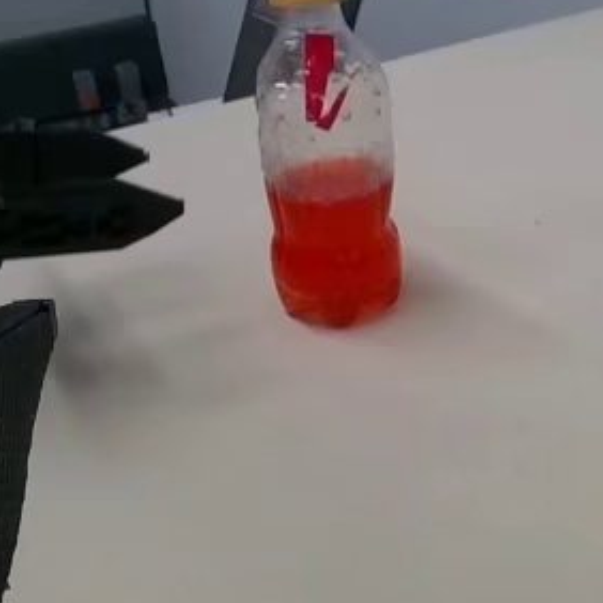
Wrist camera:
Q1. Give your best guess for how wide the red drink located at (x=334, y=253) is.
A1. About 0.056 meters.

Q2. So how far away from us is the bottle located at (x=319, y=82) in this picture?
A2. About 0.329 meters.

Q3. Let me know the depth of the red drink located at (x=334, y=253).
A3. About 0.356 meters.

